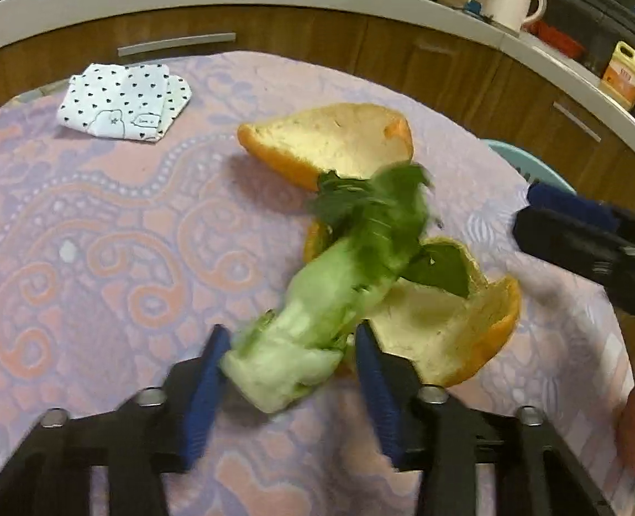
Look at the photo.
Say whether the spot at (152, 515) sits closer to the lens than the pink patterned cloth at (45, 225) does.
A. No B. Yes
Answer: B.
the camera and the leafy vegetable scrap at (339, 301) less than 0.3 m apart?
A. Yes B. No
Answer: A.
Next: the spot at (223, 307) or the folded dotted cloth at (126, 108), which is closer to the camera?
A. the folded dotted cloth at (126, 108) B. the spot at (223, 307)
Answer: B.
